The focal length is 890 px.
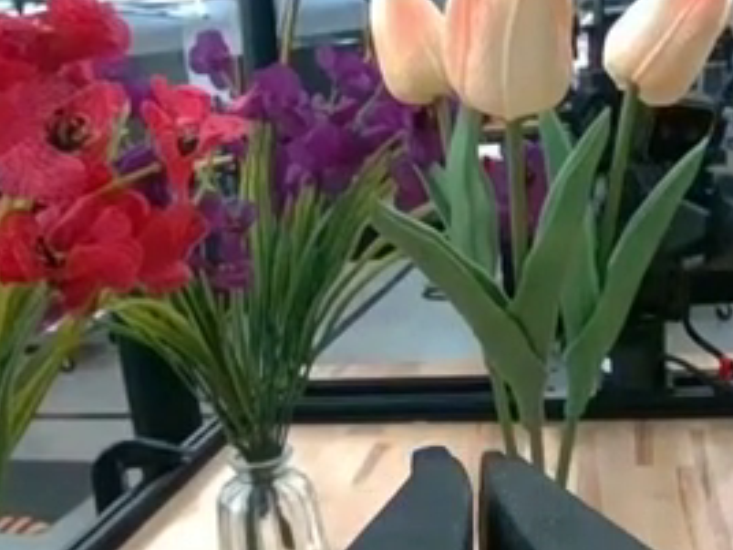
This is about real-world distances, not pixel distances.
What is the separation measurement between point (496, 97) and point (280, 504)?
1.018ft

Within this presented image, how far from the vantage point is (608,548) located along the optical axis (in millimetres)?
76

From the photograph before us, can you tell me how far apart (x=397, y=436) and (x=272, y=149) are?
0.41m

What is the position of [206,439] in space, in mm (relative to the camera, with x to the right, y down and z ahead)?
(-140, 145, 776)

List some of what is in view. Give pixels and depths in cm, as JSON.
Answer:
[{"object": "cream-yellow tulips", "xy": [523, 12], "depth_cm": 21.1}]

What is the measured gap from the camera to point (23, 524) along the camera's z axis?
2643mm

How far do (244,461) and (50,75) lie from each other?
0.31m

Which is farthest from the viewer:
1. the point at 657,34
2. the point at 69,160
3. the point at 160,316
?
the point at 160,316

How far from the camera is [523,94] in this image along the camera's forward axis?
0.22 m

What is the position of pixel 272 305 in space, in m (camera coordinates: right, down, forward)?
(-0.045, 0.015, 0.433)

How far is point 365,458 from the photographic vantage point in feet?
2.42

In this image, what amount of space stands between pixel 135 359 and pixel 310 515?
1.29 meters

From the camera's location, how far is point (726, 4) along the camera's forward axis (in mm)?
278

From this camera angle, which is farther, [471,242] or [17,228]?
[471,242]

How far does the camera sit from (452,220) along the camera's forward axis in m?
0.31

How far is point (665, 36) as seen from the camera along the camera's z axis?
0.28 meters

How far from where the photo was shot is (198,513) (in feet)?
2.19

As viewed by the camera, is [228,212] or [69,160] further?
[228,212]
